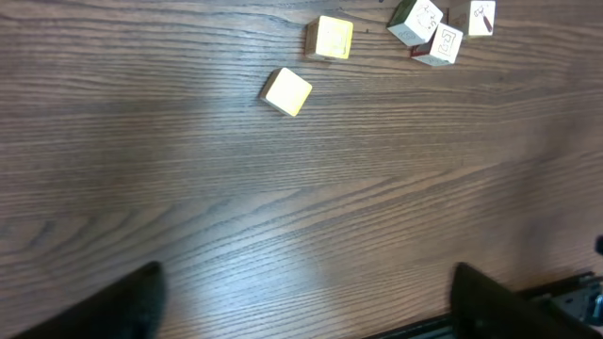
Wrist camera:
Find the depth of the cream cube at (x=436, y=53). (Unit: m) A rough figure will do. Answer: around 0.28 m
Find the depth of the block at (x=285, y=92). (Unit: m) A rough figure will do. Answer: around 0.25 m
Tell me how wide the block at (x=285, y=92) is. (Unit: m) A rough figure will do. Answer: around 0.03 m
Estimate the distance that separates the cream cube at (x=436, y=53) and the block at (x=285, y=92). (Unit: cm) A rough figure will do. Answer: around 15 cm
